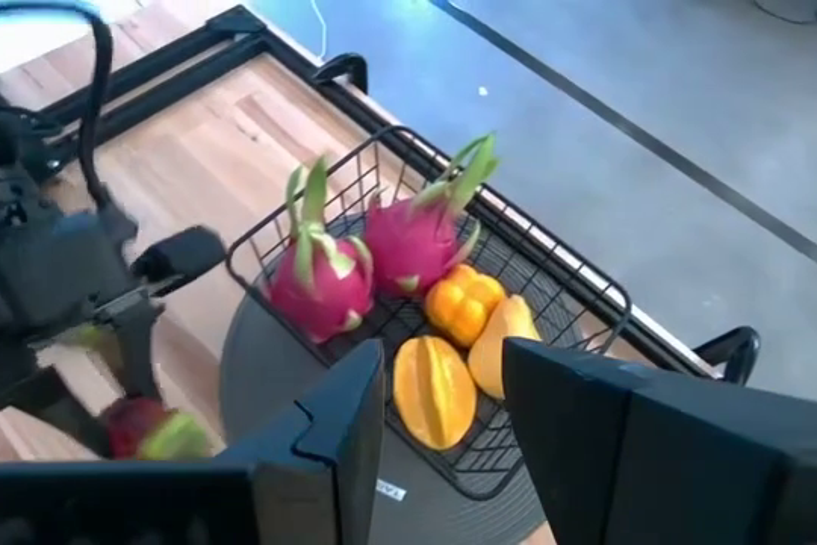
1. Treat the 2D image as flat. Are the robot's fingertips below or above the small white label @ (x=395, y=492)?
above
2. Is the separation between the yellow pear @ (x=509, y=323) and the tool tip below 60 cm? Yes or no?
yes
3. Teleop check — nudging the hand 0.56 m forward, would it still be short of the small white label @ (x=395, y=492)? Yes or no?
no
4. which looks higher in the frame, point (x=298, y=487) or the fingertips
the fingertips
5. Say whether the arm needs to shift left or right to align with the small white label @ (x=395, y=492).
left
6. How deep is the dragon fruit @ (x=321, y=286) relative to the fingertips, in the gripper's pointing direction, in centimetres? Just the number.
28.2
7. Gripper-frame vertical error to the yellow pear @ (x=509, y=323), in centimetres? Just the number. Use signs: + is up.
-14.0
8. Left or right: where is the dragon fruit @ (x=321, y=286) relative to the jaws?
left
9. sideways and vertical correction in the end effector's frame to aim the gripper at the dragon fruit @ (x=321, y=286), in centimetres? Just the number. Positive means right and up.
(-7.6, -9.7)
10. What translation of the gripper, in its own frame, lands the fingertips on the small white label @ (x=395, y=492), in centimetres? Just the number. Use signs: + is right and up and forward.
(-1.5, -28.8, 25.2)
